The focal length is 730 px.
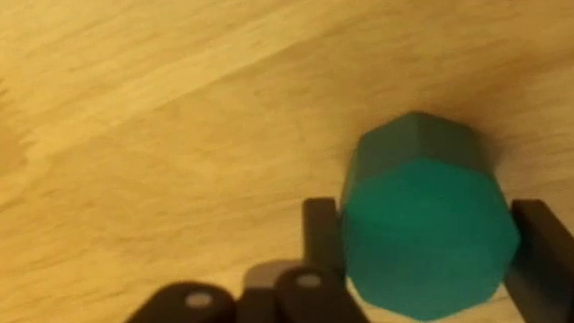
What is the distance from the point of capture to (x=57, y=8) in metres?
0.198

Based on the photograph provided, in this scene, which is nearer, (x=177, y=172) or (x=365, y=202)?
(x=365, y=202)

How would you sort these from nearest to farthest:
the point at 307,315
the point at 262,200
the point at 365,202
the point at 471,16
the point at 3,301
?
the point at 307,315, the point at 365,202, the point at 471,16, the point at 262,200, the point at 3,301

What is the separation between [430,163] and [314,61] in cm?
5.0

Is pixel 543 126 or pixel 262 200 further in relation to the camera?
pixel 262 200

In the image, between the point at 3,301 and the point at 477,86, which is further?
the point at 3,301

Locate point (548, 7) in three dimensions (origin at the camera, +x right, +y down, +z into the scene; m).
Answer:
(0.063, -0.037, 0.178)

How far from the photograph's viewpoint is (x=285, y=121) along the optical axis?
0.199 meters

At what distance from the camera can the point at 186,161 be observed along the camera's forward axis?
0.208 m

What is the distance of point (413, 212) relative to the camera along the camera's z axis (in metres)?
0.155

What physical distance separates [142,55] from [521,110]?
101 millimetres

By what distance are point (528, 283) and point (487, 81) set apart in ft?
0.183

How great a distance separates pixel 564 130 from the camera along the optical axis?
18.7cm

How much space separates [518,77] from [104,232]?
0.414 ft

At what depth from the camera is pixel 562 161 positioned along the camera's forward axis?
0.190m

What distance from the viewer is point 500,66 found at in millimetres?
184

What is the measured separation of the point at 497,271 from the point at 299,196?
0.218ft

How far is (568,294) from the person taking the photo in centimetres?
13.3

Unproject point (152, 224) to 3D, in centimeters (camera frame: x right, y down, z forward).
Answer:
(-4.0, 1.9, 21.7)

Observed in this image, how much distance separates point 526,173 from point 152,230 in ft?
0.352

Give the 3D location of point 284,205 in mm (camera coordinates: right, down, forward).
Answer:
(-1, 12, 208)

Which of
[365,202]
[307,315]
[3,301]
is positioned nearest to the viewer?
[307,315]

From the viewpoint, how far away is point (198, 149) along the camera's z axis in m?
0.206
